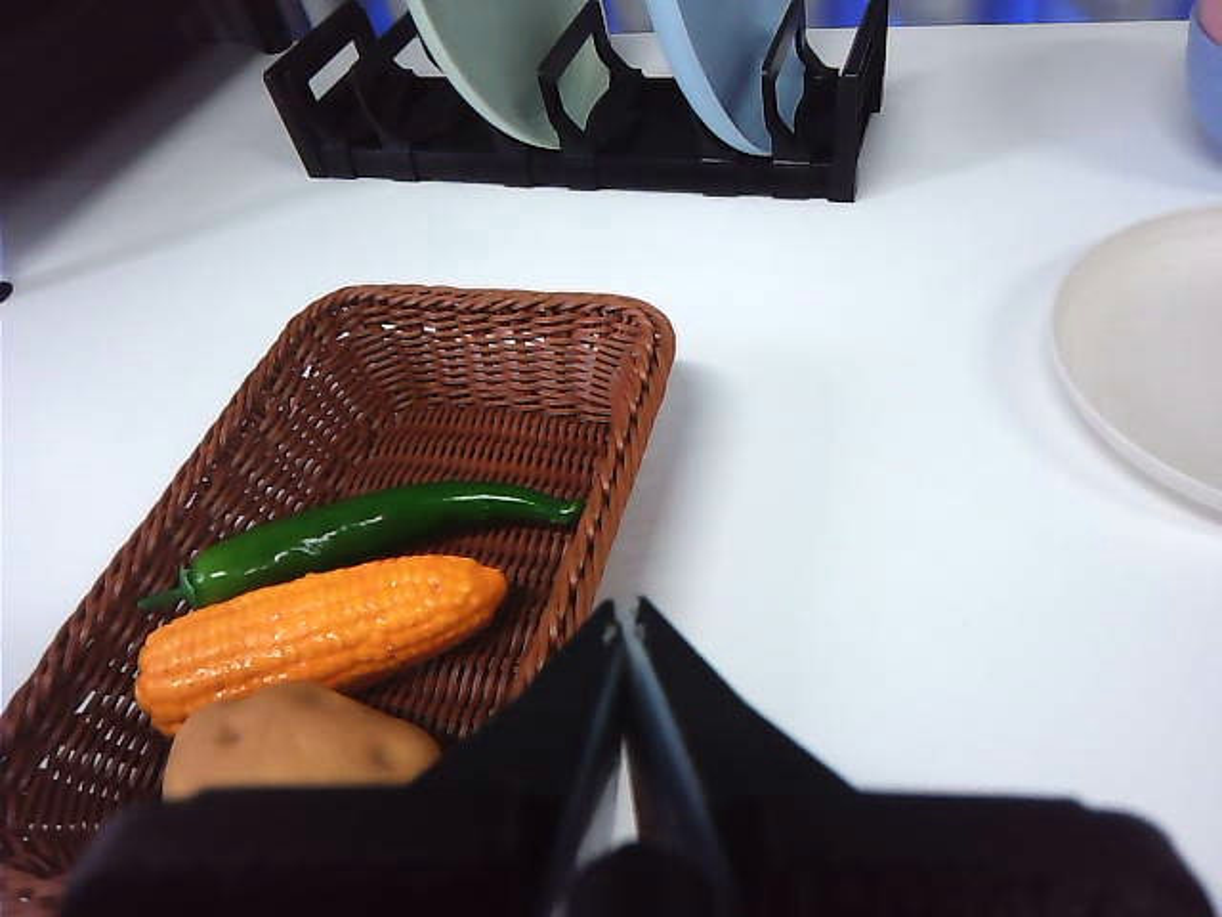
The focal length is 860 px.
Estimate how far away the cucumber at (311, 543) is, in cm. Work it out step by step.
Physical size ≈ 15.1 cm
Opposite edges: (180, 572), (547, 493)
Size in pixels = √((547 − 180)² + (572 − 493)²) = 375 px
Depth = focal length × physical size ÷ size in pixels = 860 × 15.1 ÷ 375 = 34.6 cm
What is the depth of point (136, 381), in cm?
53.0
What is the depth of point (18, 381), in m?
0.55
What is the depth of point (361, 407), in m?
0.45
